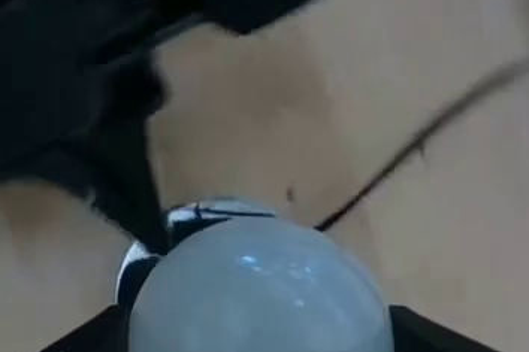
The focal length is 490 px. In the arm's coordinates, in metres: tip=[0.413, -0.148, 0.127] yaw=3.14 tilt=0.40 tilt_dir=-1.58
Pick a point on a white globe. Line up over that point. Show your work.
White globe: pixel (259, 348)
Where the gripper would land: (254, 321)
Error right in the picture ≈ 0.000 m
Error up in the picture ≈ -0.004 m
Picture right, in the arm's axes = (cos(yaw), sin(yaw)) = (cos(3.14), sin(3.14)) = (-1.000, 0.002)
Picture up, in the arm's axes = (-sin(yaw), cos(yaw)) = (-0.002, -1.000)
Move = error right × picture right + error up × picture up = 0.000 × (-1.000, 0.002) + (-0.004) × (-0.002, -1.000) = (0.000, 0.004) m
Target = tip + move = (0.413, -0.148) + (0.000, 0.004) = (0.413, -0.144) m
Length of the move = √(0.000² + 0.004²) = 0.004 m
Lined up before moving (within 0.02 m)? 0.004 < 0.02, so yes
